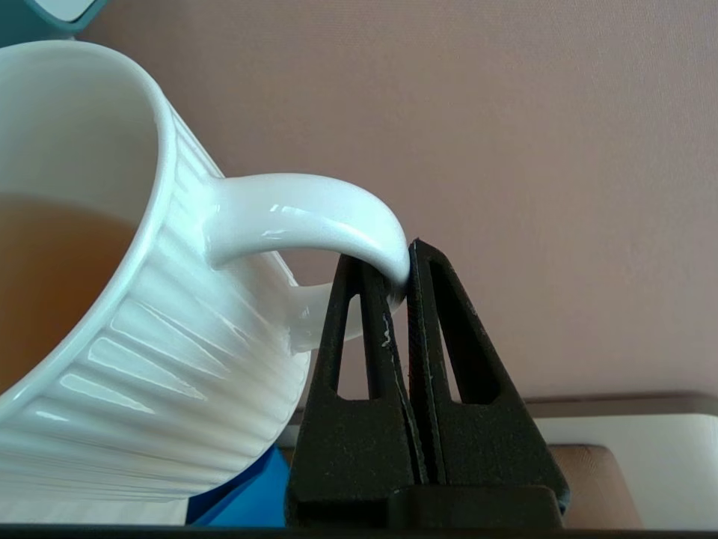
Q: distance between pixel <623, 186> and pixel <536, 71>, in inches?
Around 4.3 in.
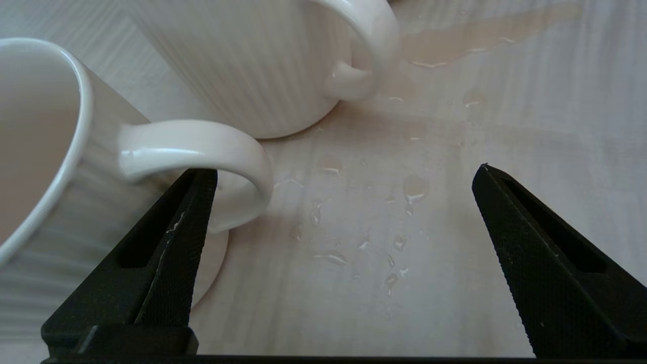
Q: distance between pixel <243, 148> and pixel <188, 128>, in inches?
Around 0.7 in.
